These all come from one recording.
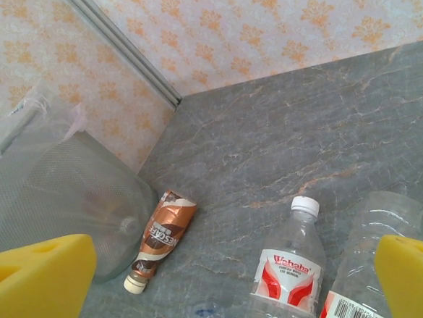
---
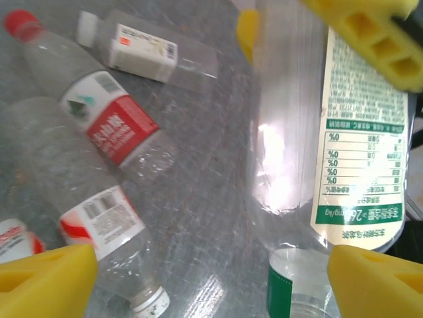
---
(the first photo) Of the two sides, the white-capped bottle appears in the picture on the right.
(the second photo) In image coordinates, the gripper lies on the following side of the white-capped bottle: right.
